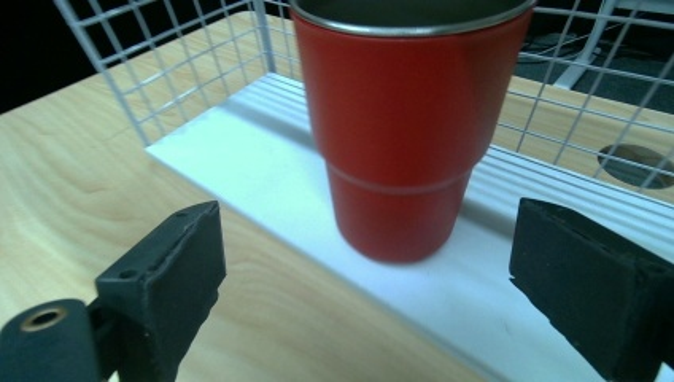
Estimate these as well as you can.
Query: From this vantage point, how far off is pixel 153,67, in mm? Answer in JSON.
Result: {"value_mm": 432}
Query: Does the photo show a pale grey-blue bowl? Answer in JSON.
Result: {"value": false}
